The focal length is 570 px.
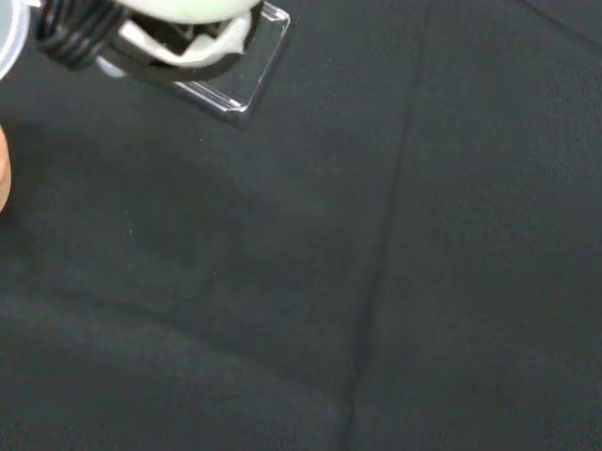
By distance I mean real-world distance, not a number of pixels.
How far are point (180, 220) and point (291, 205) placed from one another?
0.243 feet

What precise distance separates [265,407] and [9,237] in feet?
0.537

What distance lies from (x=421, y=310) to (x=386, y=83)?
0.591 ft

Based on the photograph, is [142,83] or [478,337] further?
[478,337]

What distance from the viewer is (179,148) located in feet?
1.174

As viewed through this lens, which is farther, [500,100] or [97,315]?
[500,100]

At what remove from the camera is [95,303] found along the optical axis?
0.306m

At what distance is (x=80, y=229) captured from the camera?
0.316 metres

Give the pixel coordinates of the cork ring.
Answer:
(3, 175)

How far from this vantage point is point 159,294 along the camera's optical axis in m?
0.320

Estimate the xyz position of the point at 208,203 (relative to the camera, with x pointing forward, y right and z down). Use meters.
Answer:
(0.352, -0.058, -0.014)

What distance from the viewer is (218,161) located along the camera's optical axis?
1.199ft

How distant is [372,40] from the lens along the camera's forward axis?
1.506 feet

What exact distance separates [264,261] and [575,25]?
431 mm

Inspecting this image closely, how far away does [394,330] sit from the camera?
37.3cm

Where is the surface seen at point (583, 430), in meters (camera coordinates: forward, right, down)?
(0.405, 0.196, 0.143)

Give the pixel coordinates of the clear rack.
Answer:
[241, 80]

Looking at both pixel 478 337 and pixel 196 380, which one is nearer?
pixel 196 380

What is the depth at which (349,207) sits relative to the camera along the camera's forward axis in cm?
39.3
